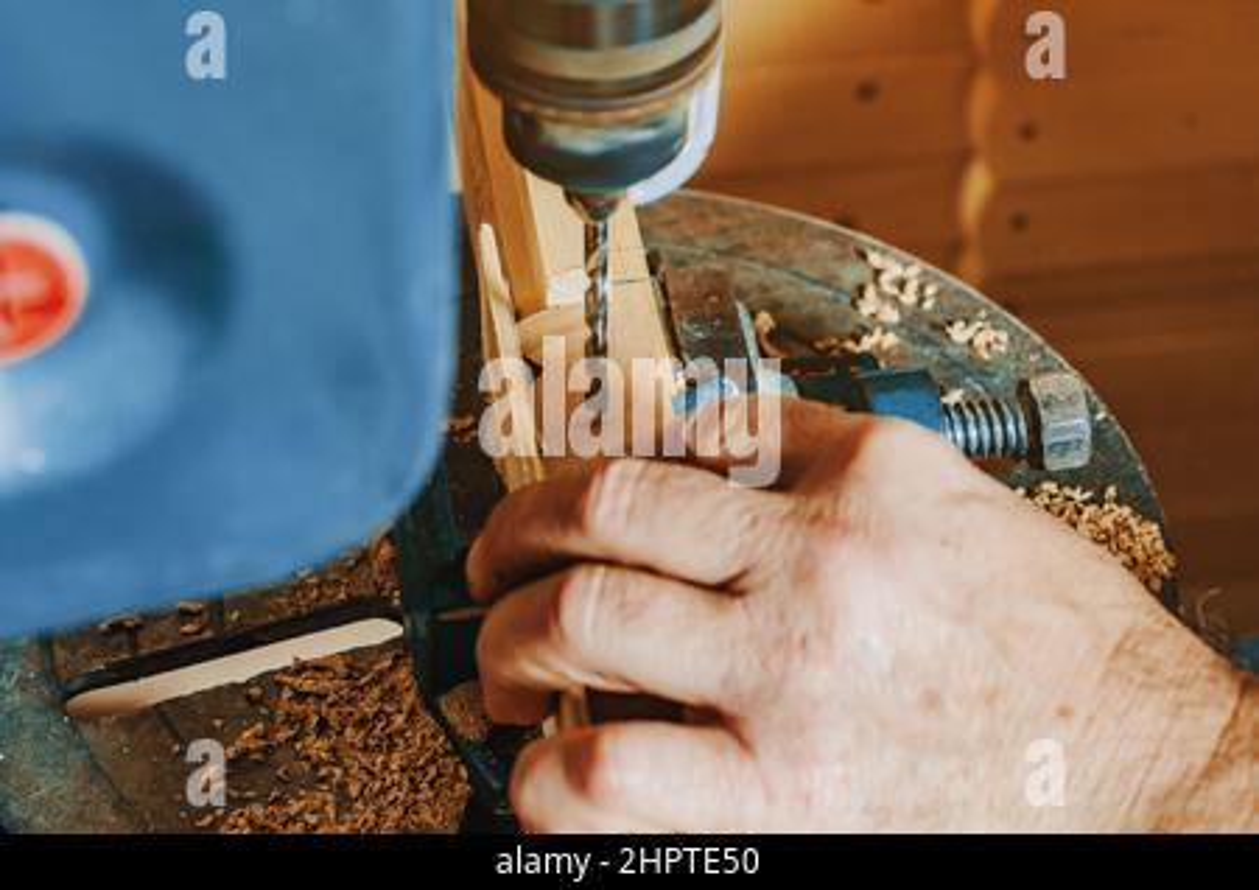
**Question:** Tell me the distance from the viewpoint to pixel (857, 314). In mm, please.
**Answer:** 600 mm

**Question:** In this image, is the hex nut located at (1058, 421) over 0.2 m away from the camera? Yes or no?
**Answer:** yes

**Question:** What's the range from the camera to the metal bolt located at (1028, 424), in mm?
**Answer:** 492 mm

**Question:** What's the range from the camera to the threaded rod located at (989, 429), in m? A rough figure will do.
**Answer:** 0.49 m

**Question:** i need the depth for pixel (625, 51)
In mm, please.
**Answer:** 397 mm

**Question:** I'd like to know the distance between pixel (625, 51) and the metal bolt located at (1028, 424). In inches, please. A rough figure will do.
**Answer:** 5 in

